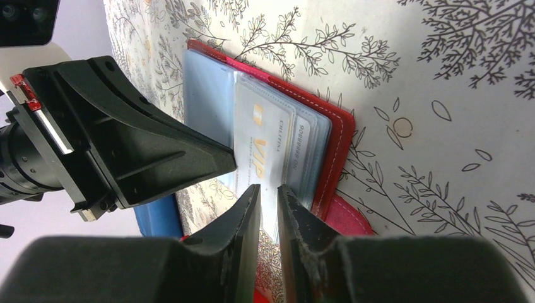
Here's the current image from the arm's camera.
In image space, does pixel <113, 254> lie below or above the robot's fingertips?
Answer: In the photo, pixel <113, 254> is below the robot's fingertips.
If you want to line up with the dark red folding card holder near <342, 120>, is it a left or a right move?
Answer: Right, as far as I can tell.
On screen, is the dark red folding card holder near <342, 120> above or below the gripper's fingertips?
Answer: The dark red folding card holder near <342, 120> appears above the gripper's fingertips in the picture.
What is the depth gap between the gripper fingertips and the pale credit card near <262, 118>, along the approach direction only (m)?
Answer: About 0.030 metres.
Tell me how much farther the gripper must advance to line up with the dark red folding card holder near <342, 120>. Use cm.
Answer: Something like 0.5 centimetres.
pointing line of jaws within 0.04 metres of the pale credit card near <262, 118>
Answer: yes
